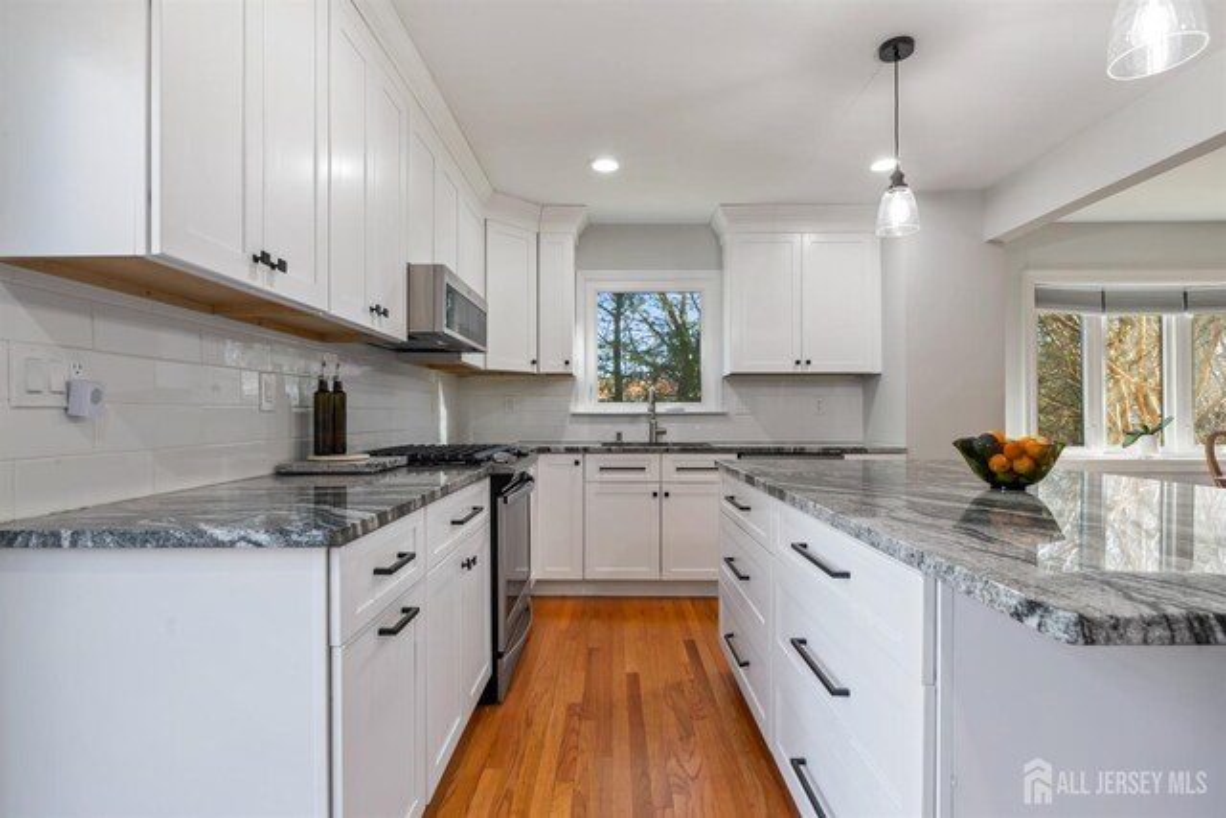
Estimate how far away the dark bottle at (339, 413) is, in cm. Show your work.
Edge pixels: (339, 363), (339, 454)
Actual size: about 32.6 cm
Size in pixels = 454 - 363 = 91 px
Focal length: about 580 px
Depth = focal length * actual size / size in pixels = 580 * 32.6 / 91 = 207.8 cm
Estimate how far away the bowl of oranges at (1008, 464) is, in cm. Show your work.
Edge pixels: (952, 443), (1062, 453)
Actual size: about 27.7 cm
Size in pixels = sqrt((1062 - 952)^2 + (453 - 443)^2) = 110 px
Depth = focal length * actual size / size in pixels = 580 * 27.7 / 110 = 146.1 cm
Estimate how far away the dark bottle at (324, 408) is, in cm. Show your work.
Edge pixels: (323, 360), (323, 455)
Actual size: about 33.5 cm
Size in pixels = 455 - 360 = 95 px
Depth = focal length * actual size / size in pixels = 580 * 33.5 / 95 = 204.5 cm
